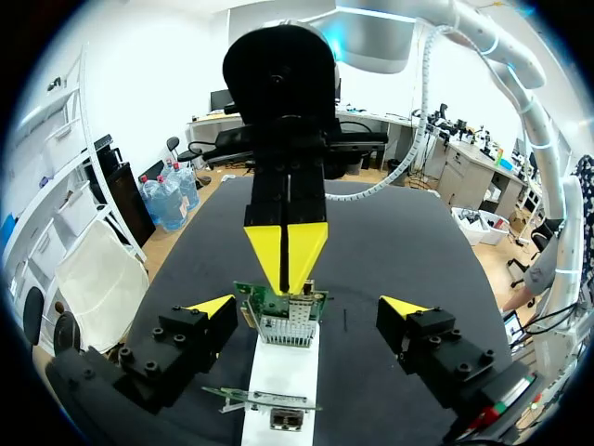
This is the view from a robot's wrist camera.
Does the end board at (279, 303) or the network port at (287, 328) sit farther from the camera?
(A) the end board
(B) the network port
(B)
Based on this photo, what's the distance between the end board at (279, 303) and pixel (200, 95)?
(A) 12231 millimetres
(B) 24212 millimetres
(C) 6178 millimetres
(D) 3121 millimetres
(D)
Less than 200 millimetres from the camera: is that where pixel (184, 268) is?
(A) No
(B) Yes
(A)
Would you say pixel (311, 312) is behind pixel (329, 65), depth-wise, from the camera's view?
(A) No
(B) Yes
(B)
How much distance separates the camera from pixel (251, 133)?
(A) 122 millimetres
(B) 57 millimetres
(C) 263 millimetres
(A)
